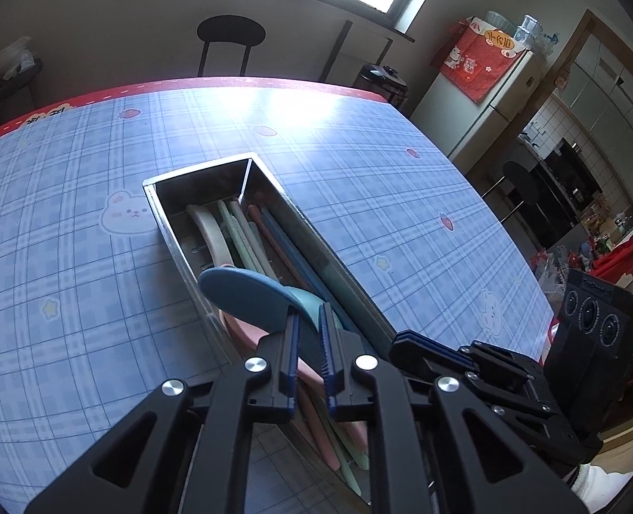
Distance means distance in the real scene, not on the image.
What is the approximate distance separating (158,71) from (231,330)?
1120 millimetres

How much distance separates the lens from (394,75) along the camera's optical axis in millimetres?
1046

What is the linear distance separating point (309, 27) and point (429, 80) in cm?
111.1

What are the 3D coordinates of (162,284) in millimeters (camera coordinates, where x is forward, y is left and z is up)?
(162, 107, -20)

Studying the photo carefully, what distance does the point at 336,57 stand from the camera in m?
1.116

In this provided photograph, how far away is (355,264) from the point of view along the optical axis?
237mm

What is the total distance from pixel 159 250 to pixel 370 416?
17.8cm

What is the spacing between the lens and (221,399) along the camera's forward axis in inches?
2.39

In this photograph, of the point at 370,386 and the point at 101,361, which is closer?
the point at 370,386

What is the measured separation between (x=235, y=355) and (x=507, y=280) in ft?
1.337

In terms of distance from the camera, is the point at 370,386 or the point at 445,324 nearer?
the point at 370,386

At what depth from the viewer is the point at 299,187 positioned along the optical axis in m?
0.264

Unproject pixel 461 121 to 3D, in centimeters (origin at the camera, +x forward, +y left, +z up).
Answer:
(136.0, -94.3, 86.3)

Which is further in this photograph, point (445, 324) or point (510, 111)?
point (510, 111)

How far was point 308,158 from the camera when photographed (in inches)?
11.68

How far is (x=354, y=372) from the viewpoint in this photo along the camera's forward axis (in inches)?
3.02

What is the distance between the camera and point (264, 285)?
109 mm
